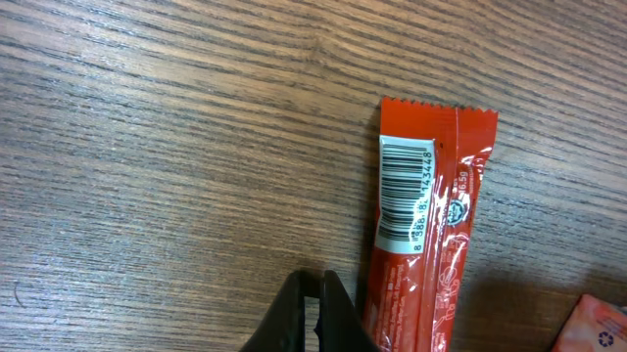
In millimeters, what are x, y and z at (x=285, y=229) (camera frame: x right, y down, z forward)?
(-8, 15, 93)

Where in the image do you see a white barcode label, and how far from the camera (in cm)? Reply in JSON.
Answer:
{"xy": [406, 191], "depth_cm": 8.5}

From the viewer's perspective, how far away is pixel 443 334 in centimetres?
9.7

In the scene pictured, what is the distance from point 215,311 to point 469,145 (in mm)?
88

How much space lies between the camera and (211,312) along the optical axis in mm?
96

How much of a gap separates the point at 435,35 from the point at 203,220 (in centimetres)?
8.2

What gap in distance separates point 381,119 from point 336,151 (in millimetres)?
15

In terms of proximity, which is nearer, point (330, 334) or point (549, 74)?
point (330, 334)

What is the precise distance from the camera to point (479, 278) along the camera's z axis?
0.11m

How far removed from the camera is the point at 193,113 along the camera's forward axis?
82mm

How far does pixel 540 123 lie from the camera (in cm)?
9.8

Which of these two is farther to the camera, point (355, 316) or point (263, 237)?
point (263, 237)

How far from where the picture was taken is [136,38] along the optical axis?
0.08 metres

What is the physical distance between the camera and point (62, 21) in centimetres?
7.3

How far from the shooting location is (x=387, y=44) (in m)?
0.09

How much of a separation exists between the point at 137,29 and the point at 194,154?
0.03 m

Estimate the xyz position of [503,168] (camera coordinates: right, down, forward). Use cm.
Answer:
(6.0, -0.3, 10.0)
